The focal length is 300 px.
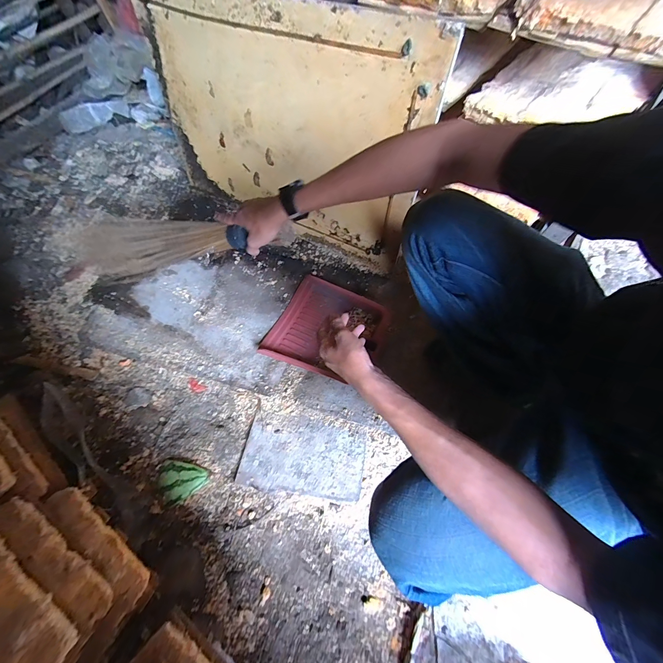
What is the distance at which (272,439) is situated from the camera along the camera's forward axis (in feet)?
2.245

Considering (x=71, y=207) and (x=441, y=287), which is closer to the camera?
(x=441, y=287)

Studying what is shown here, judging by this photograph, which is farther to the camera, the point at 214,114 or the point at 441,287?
the point at 214,114

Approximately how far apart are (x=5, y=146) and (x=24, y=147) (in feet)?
0.217

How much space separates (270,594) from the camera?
58.3 cm

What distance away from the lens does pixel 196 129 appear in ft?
2.848

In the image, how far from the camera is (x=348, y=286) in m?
0.856

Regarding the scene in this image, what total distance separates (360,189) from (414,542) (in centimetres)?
41.4

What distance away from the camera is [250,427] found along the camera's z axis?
0.713 meters

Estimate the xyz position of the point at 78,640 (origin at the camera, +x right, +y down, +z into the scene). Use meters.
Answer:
(-0.255, 0.311, 0.299)

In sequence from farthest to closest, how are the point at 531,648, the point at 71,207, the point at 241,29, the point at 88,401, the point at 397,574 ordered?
the point at 71,207 → the point at 88,401 → the point at 241,29 → the point at 531,648 → the point at 397,574

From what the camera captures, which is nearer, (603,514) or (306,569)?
(603,514)

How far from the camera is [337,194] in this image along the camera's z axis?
1.355 feet

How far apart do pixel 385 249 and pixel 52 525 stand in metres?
0.828

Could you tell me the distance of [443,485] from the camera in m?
0.301

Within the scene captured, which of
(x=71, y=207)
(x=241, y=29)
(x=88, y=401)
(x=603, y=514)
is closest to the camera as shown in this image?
(x=603, y=514)

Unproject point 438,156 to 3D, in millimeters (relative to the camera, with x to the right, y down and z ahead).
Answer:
(120, -198, 336)

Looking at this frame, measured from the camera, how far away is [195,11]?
64.2 centimetres

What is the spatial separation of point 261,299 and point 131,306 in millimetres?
386

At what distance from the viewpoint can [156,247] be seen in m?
0.637

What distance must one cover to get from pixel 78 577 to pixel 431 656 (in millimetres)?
564

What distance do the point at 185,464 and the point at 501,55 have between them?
1.001 metres

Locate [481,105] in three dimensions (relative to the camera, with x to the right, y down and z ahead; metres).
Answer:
(0.248, -0.375, 0.493)
